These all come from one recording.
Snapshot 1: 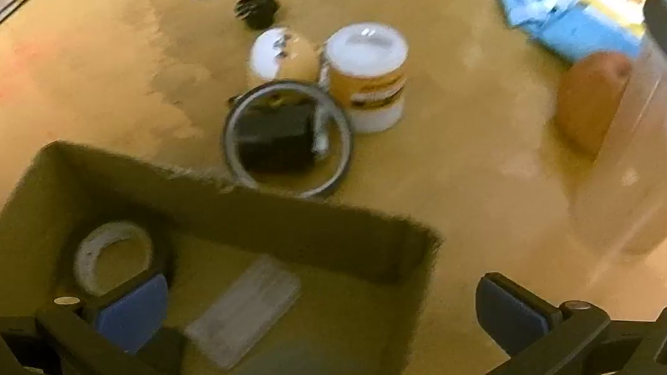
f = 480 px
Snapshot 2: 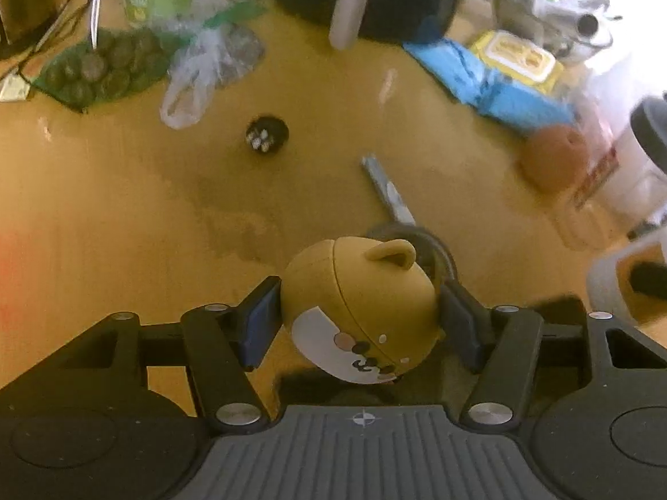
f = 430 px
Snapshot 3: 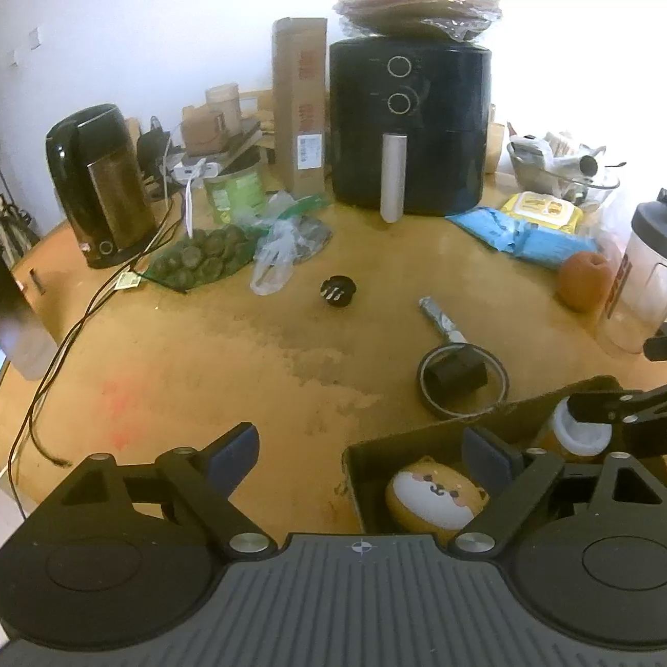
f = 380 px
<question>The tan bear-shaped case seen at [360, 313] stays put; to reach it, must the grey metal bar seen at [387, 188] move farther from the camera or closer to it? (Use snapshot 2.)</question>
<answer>Closer.</answer>
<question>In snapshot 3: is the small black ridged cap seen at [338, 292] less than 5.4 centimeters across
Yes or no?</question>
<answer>Yes.</answer>
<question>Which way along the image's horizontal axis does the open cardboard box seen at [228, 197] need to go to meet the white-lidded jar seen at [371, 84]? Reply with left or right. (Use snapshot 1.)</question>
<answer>Right.</answer>
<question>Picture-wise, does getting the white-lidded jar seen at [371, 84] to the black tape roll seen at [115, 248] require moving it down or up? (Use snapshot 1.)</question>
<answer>Down.</answer>
